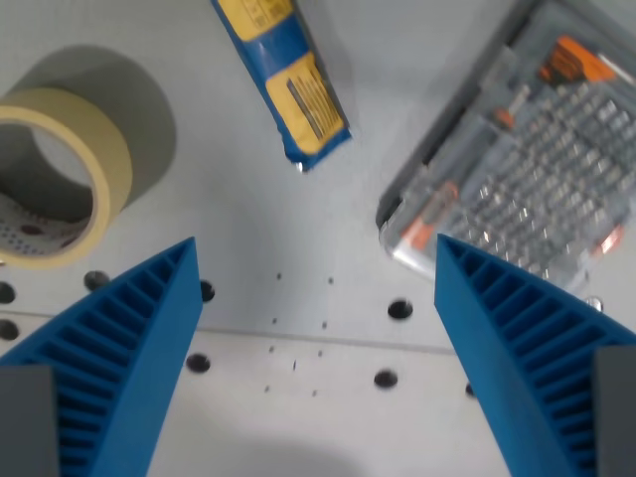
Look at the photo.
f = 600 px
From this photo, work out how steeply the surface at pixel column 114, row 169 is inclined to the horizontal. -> around 89°
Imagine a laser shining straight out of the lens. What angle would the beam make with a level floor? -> around 66°
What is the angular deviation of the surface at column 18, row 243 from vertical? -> around 1°
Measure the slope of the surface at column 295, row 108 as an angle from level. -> around 3°
